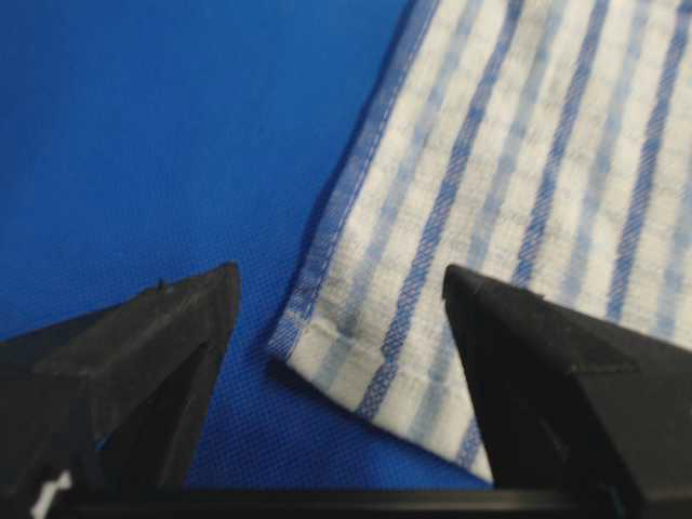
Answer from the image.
real distance the spot at (613, 262) to the towel at (519, 162) ... 0.039 meters
farther object (the towel at (519, 162) | the spot at (523, 450)) ... the towel at (519, 162)
the spot at (61, 107) distance from viewpoint ... 0.206 meters
the spot at (320, 178) → the spot at (15, 318) length ... 0.092 meters
the spot at (491, 209) depth from viewpoint ... 0.195 meters
